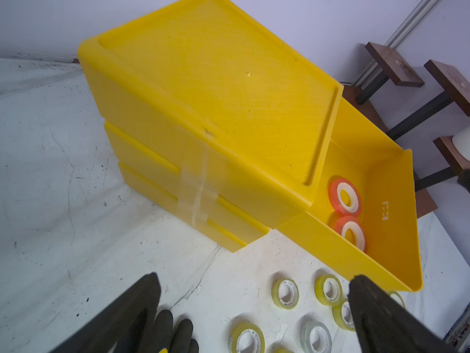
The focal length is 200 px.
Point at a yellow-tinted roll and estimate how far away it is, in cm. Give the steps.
Pixel: (244, 329)
Edge pixels: (229, 337), (263, 337)
Span in pixels = 263 − 229 = 34 px
True span ≈ 4.9 cm
Depth = focal length × true span ÷ span in pixels = 200 × 4.9 ÷ 34 = 28.8 cm
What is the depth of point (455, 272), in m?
0.523
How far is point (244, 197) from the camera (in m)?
0.179
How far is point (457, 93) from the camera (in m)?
0.431
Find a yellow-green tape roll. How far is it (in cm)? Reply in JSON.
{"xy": [329, 293], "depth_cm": 36.3}
